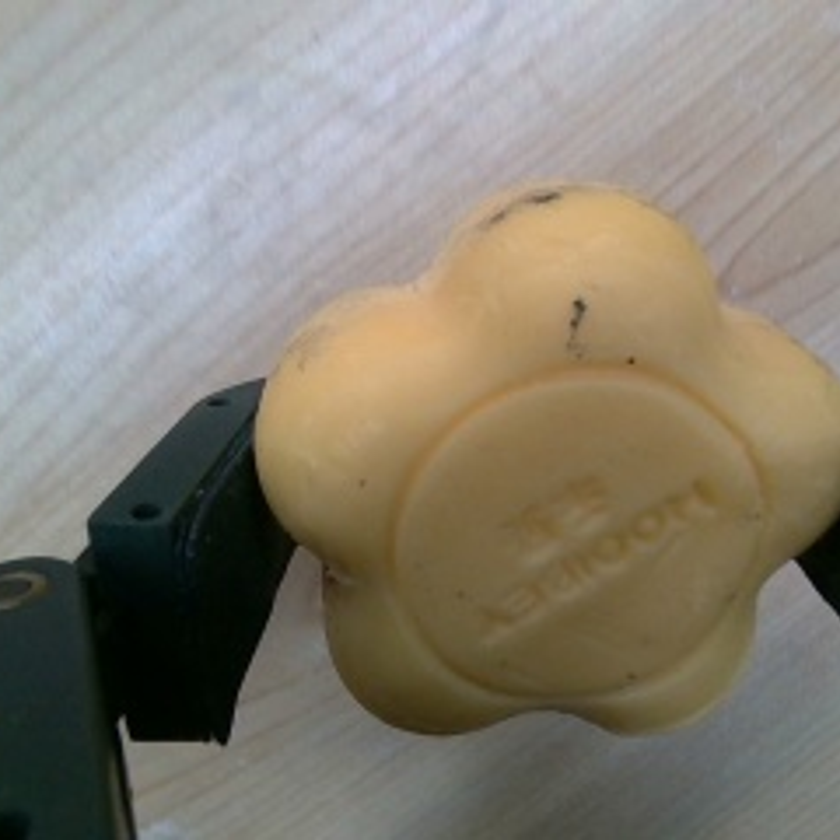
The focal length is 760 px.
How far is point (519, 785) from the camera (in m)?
0.14
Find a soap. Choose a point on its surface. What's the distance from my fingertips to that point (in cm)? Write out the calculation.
Where the fingertips would meet: pixel (533, 434), depth ≈ 11.2 cm
Soap: pixel (561, 446), depth ≈ 6.4 cm
Forward = object depth - fingertip depth = 6.4 - 11.2 = -4.8 cm
Right of the fingertips ≈ -0.2 cm
Down from the fingertips ≈ 0.0 cm
Total distance = √(forward² + right² + down²) = √((-4.8)² + (-0.2)² + 0.0²) = 4.8 cm
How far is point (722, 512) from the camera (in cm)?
6.8
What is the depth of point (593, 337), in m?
0.06
